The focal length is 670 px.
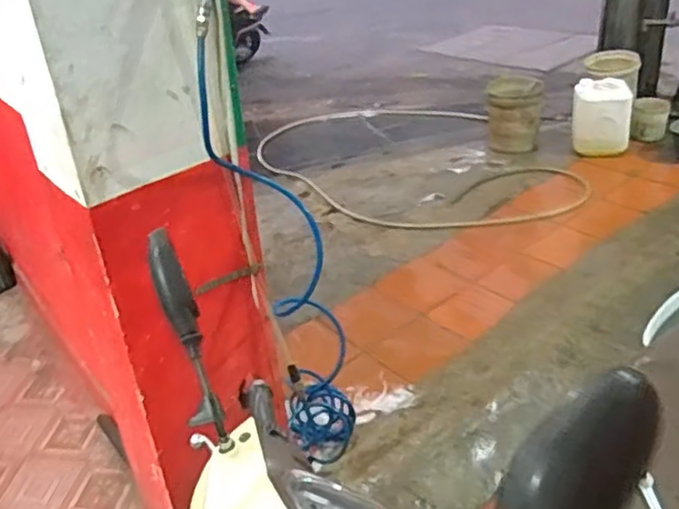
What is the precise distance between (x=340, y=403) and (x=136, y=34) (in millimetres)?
1315

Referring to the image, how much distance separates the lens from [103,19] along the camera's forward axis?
3.405ft

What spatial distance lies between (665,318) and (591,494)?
3.112 ft

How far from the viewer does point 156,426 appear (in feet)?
4.743

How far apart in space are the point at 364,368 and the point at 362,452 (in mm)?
413

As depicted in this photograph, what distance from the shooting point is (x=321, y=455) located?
2017mm

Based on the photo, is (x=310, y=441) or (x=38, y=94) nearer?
(x=38, y=94)

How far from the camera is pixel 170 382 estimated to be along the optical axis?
1.387 meters

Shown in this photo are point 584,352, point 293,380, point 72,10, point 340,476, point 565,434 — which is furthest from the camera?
point 584,352

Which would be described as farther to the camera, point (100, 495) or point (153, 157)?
point (100, 495)

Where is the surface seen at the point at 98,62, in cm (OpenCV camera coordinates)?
(-39.9, -31.8, 107.1)

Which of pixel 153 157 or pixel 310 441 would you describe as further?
pixel 310 441

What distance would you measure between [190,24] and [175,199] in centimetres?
33.0

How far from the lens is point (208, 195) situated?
1.307 metres

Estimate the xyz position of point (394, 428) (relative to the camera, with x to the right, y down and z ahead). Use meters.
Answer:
(0.166, 0.540, 2.142)

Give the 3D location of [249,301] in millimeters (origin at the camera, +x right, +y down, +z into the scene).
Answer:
(-201, 104, 1484)

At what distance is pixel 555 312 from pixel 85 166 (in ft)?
6.340

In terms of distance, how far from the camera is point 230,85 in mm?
1258

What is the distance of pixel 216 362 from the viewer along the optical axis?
1.479m

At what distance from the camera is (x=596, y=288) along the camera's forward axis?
2.668 m

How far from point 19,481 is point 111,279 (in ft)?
3.789

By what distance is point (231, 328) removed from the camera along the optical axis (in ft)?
4.854

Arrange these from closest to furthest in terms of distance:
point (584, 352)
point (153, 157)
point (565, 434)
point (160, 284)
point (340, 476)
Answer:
1. point (565, 434)
2. point (160, 284)
3. point (153, 157)
4. point (340, 476)
5. point (584, 352)
